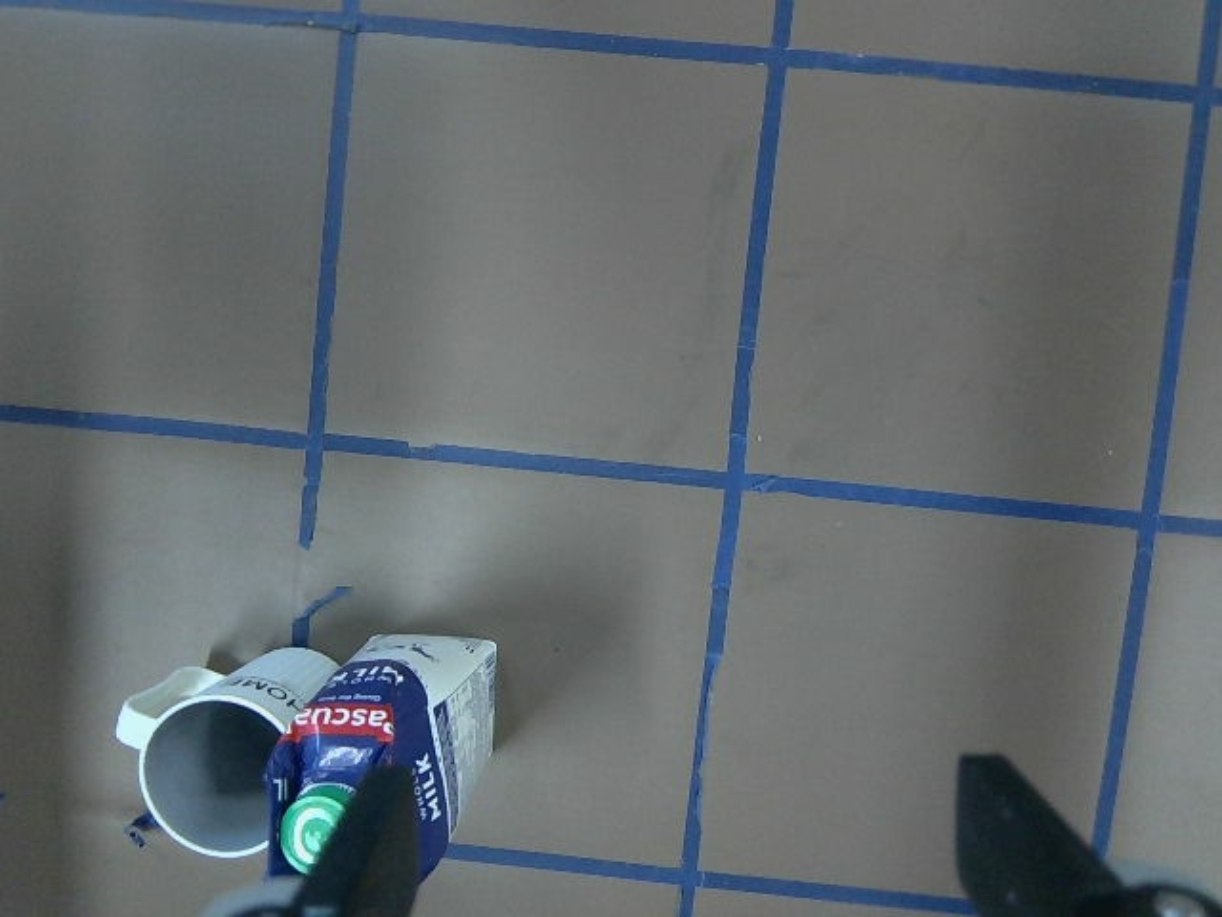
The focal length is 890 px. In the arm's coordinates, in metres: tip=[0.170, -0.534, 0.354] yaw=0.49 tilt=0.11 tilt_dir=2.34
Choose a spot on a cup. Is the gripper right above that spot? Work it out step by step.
Cup: at (205, 730)
Where the gripper would land: (657, 554)
Offset right in the image ~ -0.251 m
Offset up in the image ~ -0.088 m
Image right, in the arm's axes = (cos(yaw), sin(yaw)) = (cos(0.49), sin(0.49)) = (0.882, 0.471)
Image up, in the arm's axes = (-sin(yaw), cos(yaw)) = (-0.471, 0.882)
Move = offset right * image right + offset up * image up = -0.251 * (0.882, 0.471) + (-0.088) * (-0.471, 0.882) = (-0.180, -0.196) m
Goal = tip + move = (0.170, -0.534) + (-0.180, -0.196) = (-0.010, -0.730) m
Distance to move = sqrt((-0.180)**2 + (-0.196)**2) = 0.266 m
Lined up (within 0.02 m)? 0.266 >= 0.02, so no
